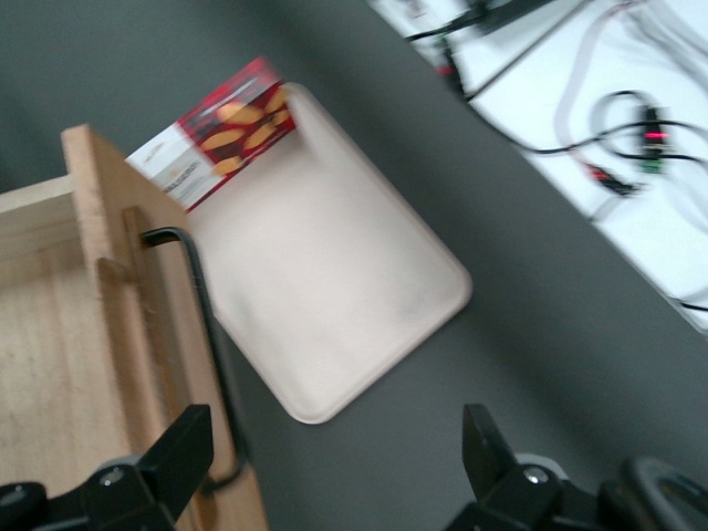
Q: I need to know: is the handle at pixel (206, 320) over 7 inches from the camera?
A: Yes.
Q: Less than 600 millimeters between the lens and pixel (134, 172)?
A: Yes.
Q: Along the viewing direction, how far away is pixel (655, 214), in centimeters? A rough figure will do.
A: 54 centimeters.
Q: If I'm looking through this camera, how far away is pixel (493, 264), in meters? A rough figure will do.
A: 0.54 meters.
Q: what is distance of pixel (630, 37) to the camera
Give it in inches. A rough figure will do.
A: 23 inches.
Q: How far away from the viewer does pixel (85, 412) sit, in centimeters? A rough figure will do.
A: 28 centimeters.
